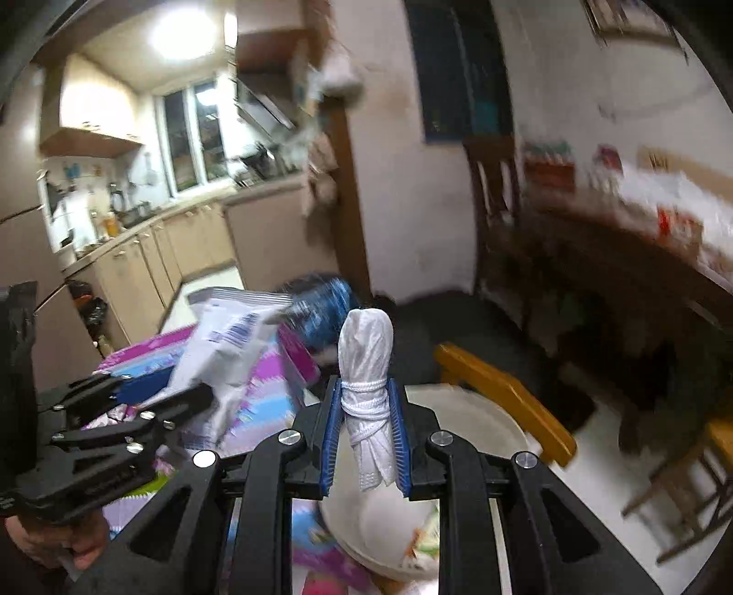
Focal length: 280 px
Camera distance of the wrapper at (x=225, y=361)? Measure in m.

0.162m, roughly.

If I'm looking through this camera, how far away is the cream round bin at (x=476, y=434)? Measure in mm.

Close to 347mm.

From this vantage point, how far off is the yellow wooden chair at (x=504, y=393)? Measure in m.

Close to 0.347m.

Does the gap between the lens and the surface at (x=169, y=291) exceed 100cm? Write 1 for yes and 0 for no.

1

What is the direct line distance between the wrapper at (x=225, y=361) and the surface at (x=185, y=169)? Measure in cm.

Roughly 336.2cm.

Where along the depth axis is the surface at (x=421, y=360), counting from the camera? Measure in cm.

It's roughly 92.1cm from the lens.

